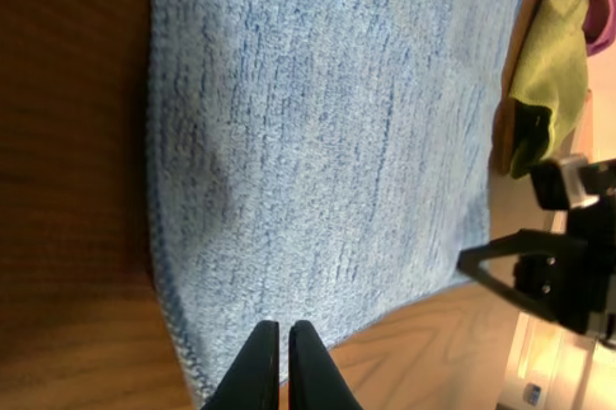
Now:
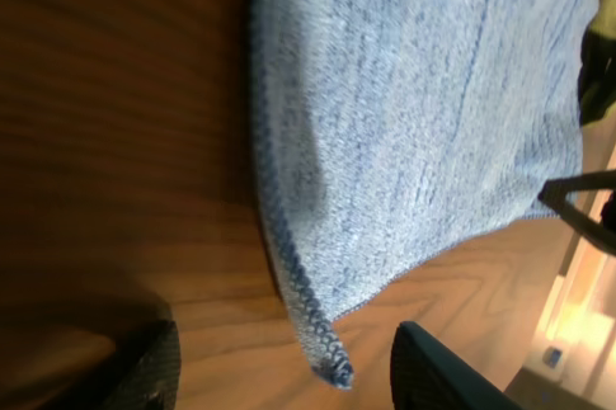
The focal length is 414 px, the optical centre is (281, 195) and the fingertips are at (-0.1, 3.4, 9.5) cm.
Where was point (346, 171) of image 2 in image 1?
[255, 257]
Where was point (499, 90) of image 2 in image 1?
[417, 173]
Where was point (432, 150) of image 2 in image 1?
[349, 230]
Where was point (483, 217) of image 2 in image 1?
[407, 289]
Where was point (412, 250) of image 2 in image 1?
[336, 326]
